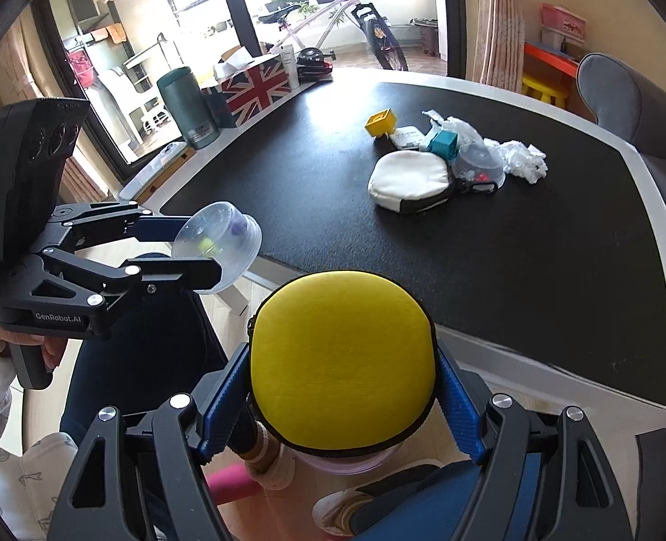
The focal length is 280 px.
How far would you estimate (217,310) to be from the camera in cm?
78.8

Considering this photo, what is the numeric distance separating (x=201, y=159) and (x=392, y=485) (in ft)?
2.193

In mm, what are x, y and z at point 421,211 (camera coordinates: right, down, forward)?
(79, -53, 234)

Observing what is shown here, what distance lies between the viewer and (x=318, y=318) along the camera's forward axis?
0.099 m

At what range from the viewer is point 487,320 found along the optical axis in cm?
17.0

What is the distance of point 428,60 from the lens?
1772 mm

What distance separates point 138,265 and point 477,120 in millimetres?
431

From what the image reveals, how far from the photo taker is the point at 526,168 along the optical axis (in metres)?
0.223

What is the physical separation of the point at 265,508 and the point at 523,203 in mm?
731

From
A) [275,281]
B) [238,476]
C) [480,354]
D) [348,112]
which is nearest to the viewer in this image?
[480,354]

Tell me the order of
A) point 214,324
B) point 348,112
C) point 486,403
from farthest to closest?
point 214,324
point 348,112
point 486,403

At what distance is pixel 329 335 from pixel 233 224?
89 millimetres

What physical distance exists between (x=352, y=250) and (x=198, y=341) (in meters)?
0.199

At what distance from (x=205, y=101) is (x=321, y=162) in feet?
0.931

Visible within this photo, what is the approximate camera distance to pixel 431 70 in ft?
5.256

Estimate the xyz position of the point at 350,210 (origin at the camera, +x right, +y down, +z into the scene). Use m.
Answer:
(0.016, -0.056, 0.254)

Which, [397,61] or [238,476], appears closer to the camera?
[238,476]

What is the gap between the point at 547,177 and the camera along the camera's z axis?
0.237 m

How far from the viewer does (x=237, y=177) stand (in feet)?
1.079

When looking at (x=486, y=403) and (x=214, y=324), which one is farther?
(x=214, y=324)

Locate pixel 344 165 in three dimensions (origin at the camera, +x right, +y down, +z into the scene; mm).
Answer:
(13, -119, 297)

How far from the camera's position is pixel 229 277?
0.487ft
